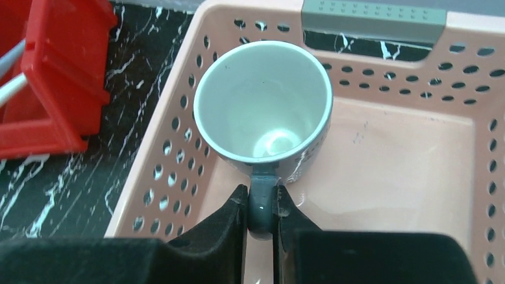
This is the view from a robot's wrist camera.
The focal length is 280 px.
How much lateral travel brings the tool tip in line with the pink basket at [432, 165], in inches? right by 4.9 inches
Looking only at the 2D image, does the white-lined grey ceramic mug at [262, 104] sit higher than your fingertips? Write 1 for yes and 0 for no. 1
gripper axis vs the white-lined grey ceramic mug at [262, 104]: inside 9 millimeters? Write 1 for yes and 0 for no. 0
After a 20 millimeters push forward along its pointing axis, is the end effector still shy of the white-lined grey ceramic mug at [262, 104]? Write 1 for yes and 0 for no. 1
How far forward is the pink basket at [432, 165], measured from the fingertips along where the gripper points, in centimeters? 4.4 centimeters
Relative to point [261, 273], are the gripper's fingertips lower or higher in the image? higher
